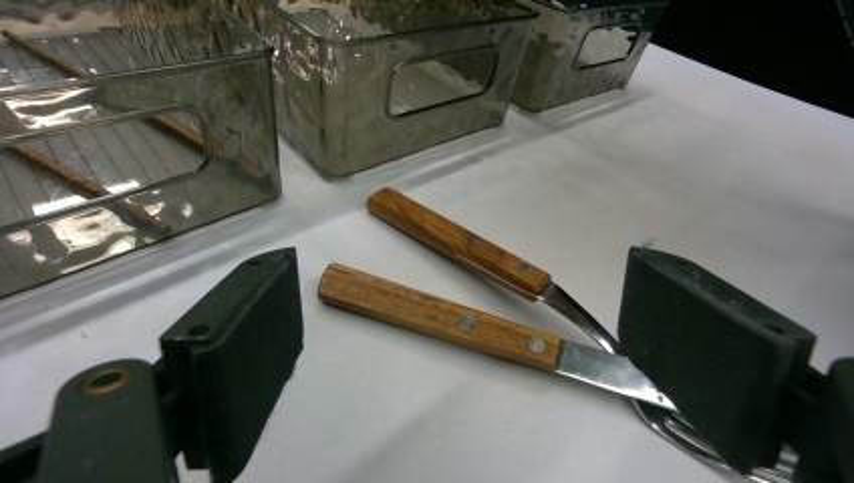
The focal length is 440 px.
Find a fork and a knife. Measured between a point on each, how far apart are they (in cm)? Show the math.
Fork: at (407, 216), depth ~ 21.1 cm
Knife: at (353, 290), depth ~ 17.5 cm
Difference across the image ~ 3.8 cm
Depth difference = 21.1 - 17.5 = 3.6 cm
Distance = sqrt(difference across the image**2 + depth difference**2) = sqrt(3.8**2 + 3.6**2) = 5.2 cm
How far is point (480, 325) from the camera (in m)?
0.17
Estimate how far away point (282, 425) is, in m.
0.14
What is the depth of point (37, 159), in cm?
21.3
